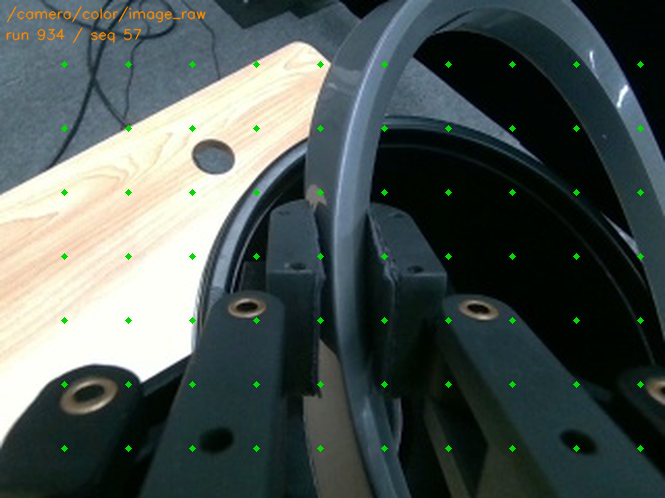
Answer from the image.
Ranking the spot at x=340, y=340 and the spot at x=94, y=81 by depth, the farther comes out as the spot at x=94, y=81.
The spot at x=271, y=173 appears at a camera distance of 20 cm.
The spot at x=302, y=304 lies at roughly 8 cm from the camera.
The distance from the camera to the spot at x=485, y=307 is 8 cm.
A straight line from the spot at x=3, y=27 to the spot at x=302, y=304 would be 159 cm long.
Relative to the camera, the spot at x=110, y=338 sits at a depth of 40 cm.
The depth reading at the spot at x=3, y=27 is 121 cm.
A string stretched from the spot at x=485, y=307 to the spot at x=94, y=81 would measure 143 cm.
